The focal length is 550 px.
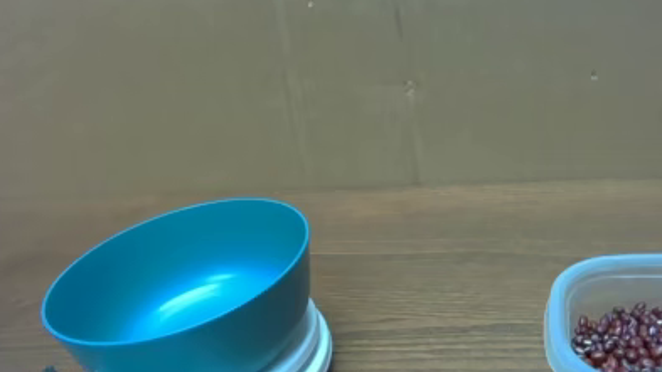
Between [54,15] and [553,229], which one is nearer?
[553,229]

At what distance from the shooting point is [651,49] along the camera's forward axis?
0.52 meters

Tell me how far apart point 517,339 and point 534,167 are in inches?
10.94

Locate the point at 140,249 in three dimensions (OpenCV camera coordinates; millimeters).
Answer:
(-142, 48, 419)

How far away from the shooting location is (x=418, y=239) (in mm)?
532

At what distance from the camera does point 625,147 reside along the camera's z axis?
557mm

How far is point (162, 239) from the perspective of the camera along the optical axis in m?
0.42

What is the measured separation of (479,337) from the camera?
1.257 ft

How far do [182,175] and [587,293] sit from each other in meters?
0.59

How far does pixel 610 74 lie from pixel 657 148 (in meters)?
0.10

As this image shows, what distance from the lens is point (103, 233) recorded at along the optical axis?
70.4 centimetres

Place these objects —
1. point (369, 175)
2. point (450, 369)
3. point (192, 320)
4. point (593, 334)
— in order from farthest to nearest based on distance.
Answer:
point (369, 175) > point (192, 320) > point (450, 369) > point (593, 334)

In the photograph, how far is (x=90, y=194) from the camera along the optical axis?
845 millimetres

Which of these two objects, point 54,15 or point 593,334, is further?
point 54,15

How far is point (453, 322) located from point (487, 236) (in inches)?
5.30

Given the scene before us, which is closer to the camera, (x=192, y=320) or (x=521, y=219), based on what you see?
(x=192, y=320)

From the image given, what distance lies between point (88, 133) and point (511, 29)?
586mm

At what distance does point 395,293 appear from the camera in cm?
45.6

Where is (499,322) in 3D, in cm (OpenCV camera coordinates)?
(12.5, 10.1, 39.4)

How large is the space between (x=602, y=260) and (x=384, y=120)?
1.184 feet

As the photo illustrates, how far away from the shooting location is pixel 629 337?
0.29 metres

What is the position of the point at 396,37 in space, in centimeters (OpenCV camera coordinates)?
(7.3, -16.1, 59.9)

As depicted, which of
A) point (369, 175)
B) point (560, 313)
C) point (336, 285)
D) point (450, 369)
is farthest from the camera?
point (369, 175)
